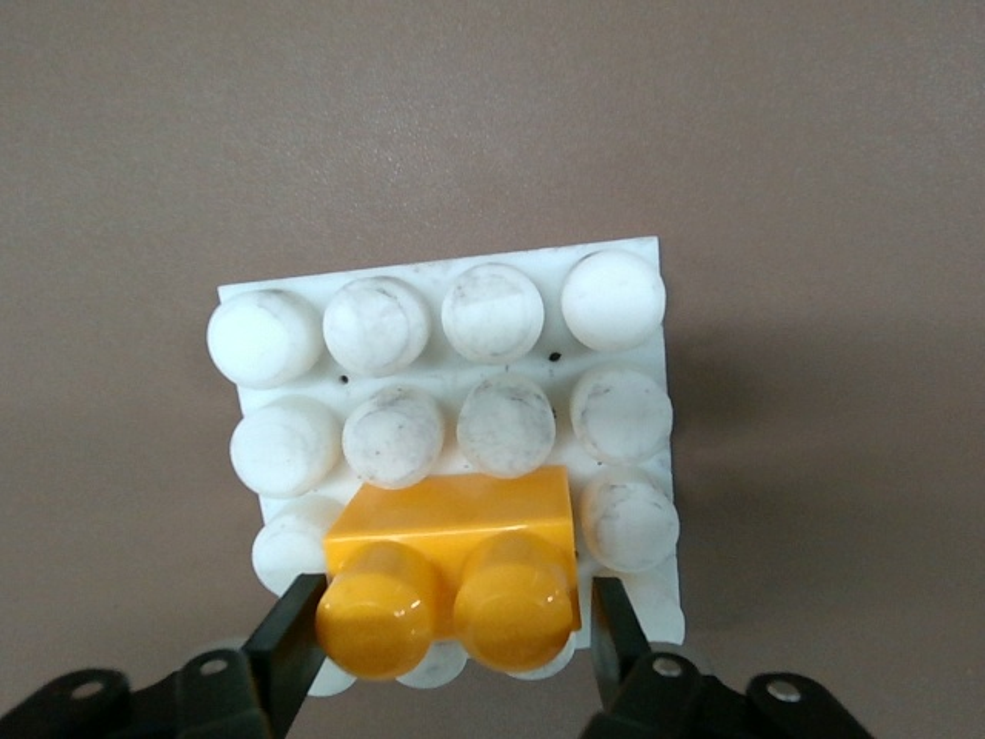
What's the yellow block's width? about 5.7 cm
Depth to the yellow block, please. about 14.5 cm
